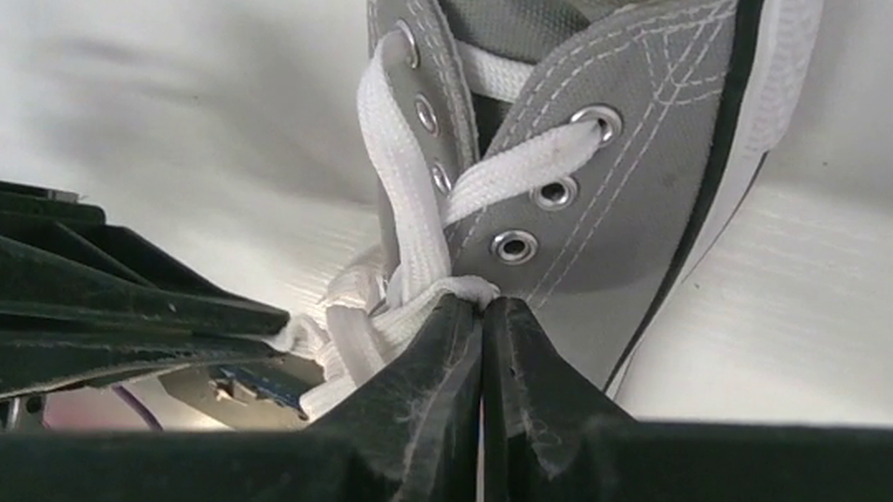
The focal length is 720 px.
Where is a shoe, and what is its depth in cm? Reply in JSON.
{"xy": [575, 106], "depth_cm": 12.6}
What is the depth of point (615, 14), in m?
0.11
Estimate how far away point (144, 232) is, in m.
0.38
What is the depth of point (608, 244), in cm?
14.8
